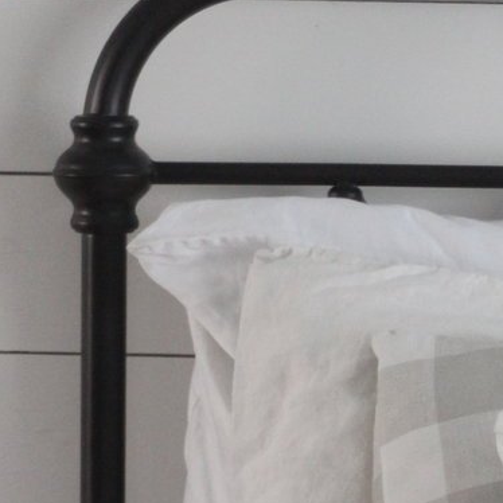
The estimated width of the decorative black finial at (x=104, y=174) is 0.08 meters.
